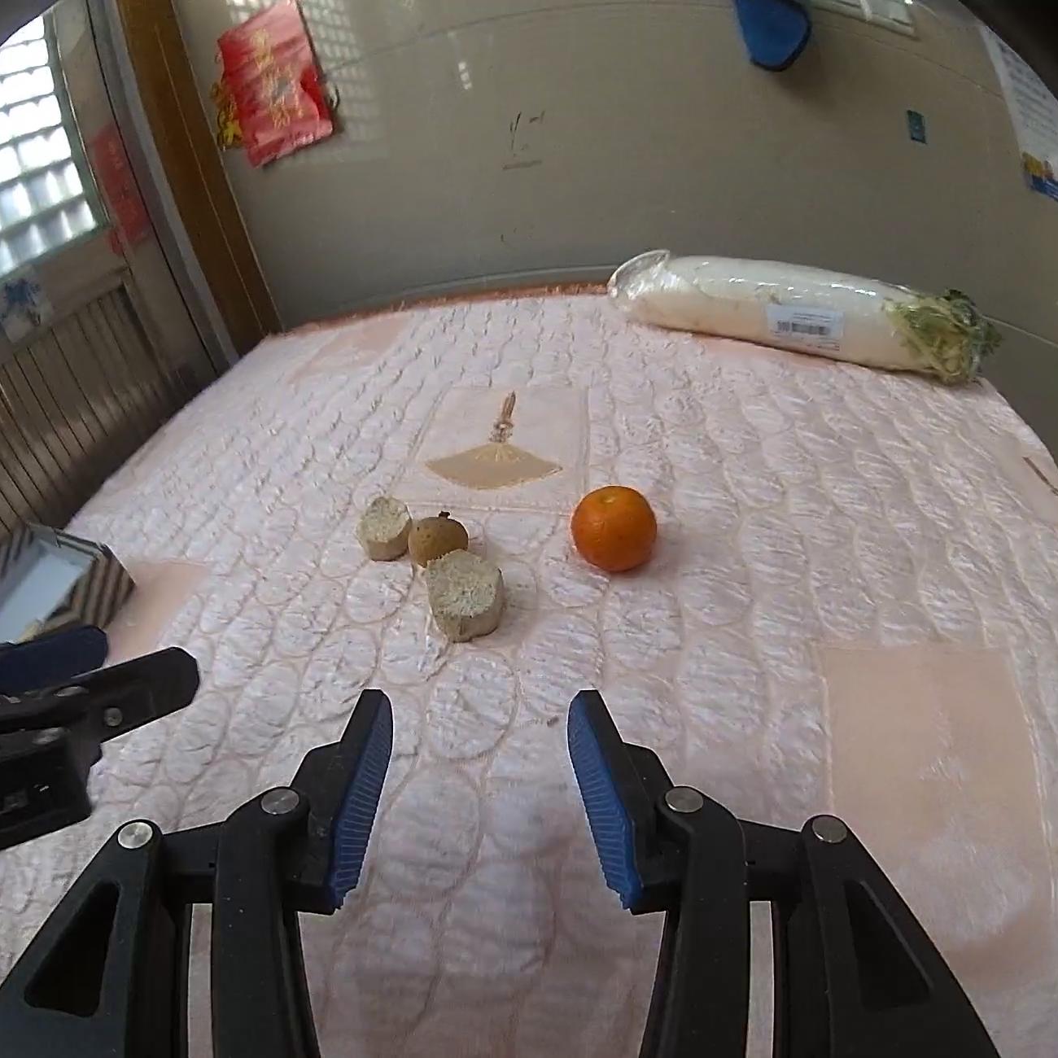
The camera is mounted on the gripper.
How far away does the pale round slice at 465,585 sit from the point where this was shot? 18.9 centimeters.
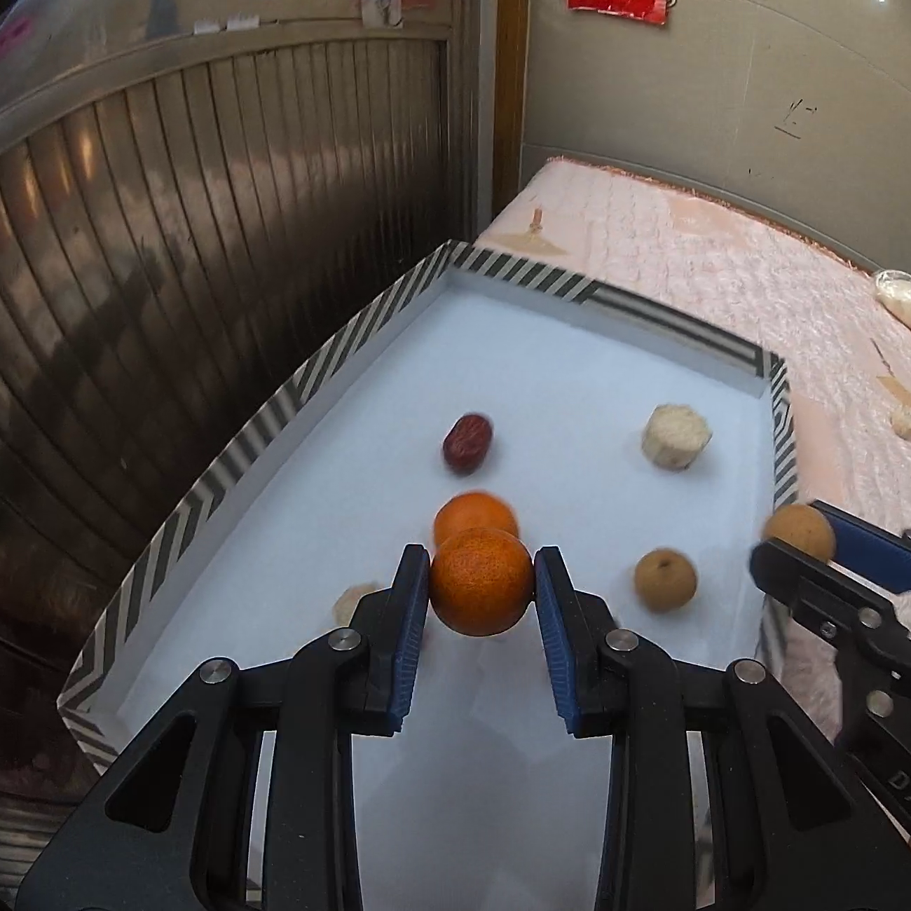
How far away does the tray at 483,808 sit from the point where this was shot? 11.2 centimeters.
